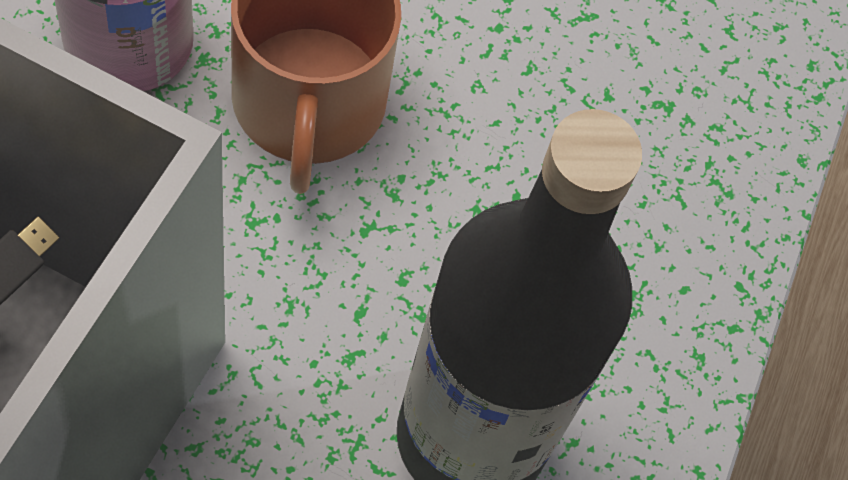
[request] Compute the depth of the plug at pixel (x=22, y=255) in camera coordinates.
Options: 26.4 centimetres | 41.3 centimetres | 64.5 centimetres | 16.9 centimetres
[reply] 64.5 centimetres
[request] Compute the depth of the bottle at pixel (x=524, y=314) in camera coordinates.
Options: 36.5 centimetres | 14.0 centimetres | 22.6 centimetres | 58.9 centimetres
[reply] 58.9 centimetres
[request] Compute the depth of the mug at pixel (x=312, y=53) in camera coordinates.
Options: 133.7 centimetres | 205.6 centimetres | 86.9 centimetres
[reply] 86.9 centimetres
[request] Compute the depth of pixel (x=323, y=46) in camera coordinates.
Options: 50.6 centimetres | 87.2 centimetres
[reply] 87.2 centimetres
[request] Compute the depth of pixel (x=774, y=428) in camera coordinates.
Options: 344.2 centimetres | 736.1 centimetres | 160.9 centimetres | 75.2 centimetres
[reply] 160.9 centimetres
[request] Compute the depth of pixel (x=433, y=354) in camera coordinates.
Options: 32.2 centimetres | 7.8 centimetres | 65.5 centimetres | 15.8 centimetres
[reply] 65.5 centimetres
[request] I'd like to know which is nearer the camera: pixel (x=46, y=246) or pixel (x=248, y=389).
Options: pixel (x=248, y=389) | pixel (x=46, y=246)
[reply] pixel (x=46, y=246)
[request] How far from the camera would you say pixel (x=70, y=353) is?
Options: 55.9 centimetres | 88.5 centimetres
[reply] 55.9 centimetres
